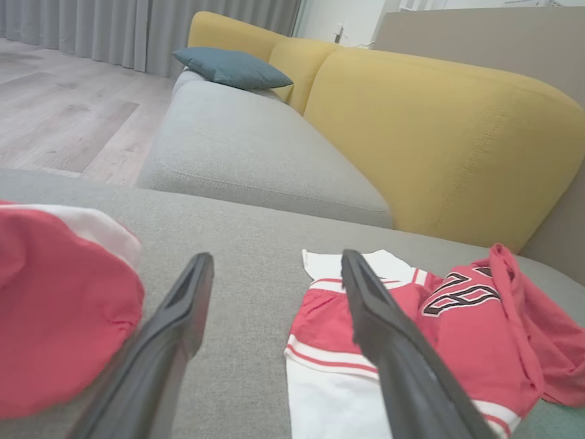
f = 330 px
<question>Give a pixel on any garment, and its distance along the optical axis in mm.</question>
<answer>(468, 326), 240 mm</answer>
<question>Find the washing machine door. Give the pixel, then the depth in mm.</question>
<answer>I don't see any washing machine door in this image.</answer>
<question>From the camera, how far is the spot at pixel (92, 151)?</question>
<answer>1314 mm or so.</answer>
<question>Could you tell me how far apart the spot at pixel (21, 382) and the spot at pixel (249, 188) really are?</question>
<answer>Estimated: 516 mm.</answer>
